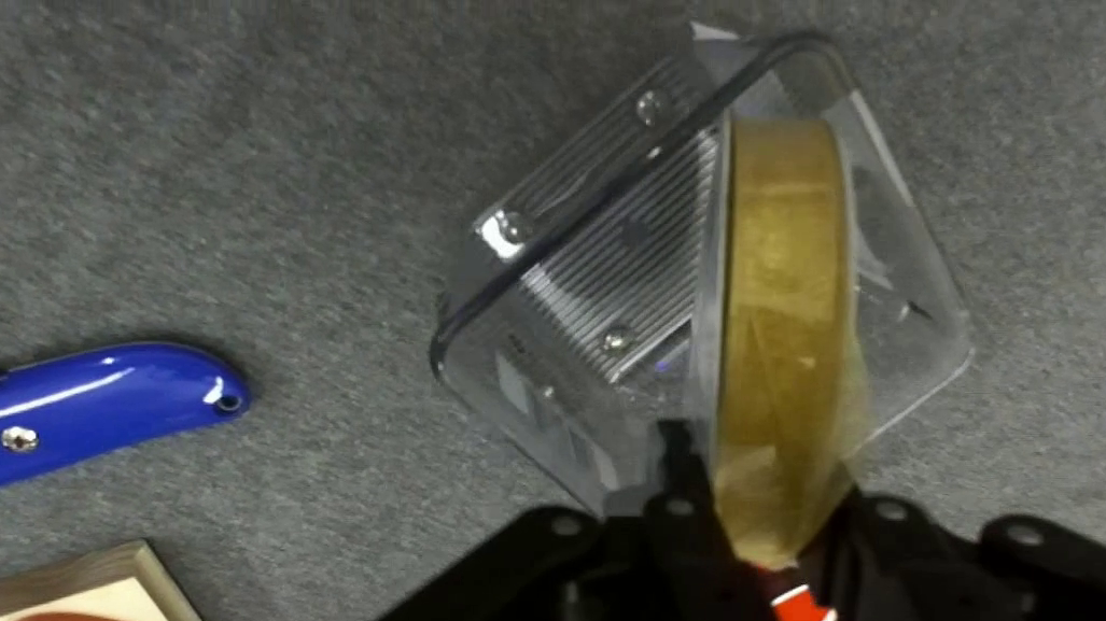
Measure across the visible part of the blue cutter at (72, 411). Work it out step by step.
Real size ≈ 3.0 cm
Opposite edges: (59, 359), (84, 459)
Apparent size = √((84 - 59)² + (459 - 359)²) = 103 px
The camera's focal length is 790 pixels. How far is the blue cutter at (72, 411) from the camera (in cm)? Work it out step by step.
Distance from the camera = focal length · real size / apparent size = 790 · 3.0 / 103 = 23.0 cm
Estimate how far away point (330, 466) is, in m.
0.270
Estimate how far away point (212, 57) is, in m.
0.194
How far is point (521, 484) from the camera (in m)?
0.296
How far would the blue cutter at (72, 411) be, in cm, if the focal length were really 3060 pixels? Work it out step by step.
Distance from the camera = focal length · real size / apparent size = 3060 · 3.0 / 103 = 89.1 cm
